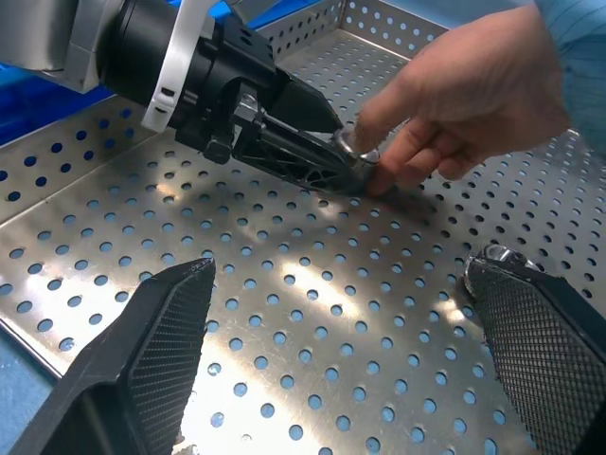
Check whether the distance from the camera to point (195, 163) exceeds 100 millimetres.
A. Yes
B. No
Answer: A
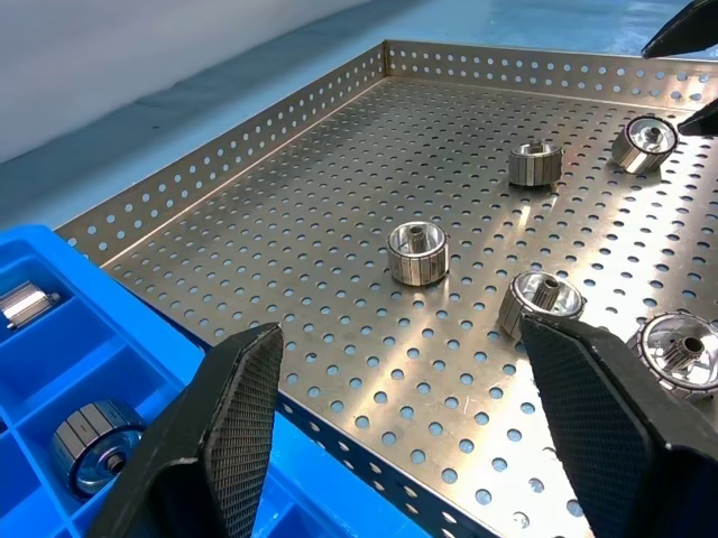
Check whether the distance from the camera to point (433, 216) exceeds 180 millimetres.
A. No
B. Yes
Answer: B
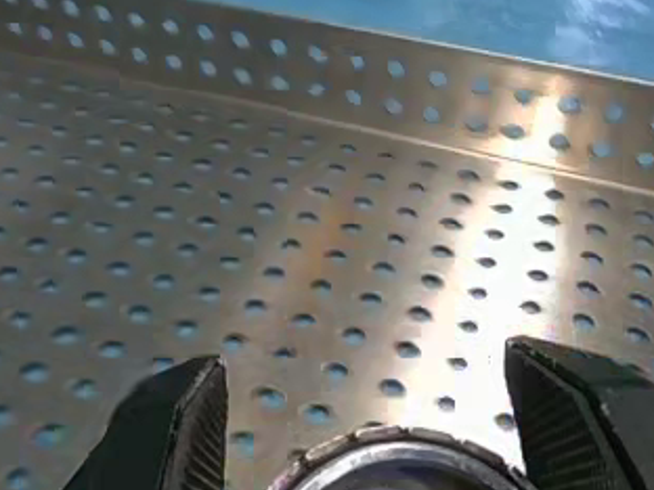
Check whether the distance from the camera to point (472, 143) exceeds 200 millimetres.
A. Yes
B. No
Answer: A
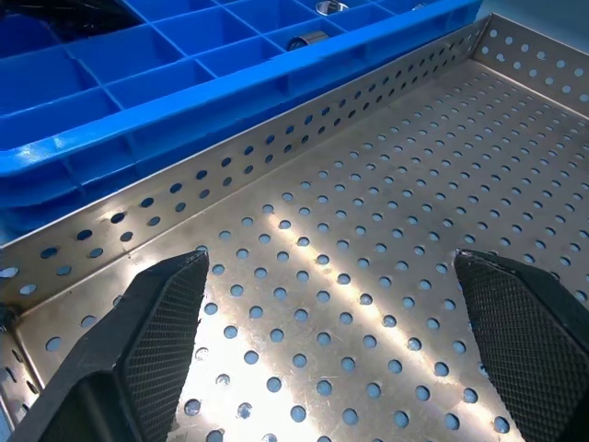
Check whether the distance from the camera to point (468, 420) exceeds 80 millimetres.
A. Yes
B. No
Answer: A
